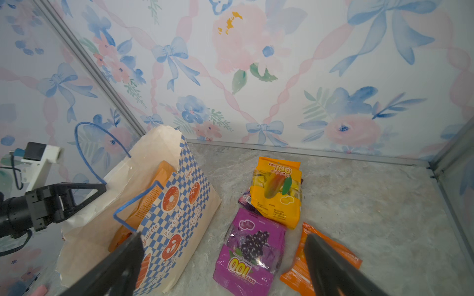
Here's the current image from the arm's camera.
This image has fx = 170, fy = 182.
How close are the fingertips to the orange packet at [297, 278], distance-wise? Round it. 39 centimetres
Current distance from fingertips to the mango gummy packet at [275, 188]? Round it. 40 centimetres
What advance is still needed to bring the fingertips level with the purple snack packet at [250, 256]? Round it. 18 centimetres
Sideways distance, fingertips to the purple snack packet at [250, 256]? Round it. 7 centimetres to the right
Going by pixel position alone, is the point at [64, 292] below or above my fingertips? below
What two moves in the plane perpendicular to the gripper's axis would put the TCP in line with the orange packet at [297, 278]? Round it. 17 centimetres to the right and 32 centimetres down
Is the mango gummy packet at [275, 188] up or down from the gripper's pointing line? down
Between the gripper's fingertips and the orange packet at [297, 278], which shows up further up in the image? the gripper's fingertips
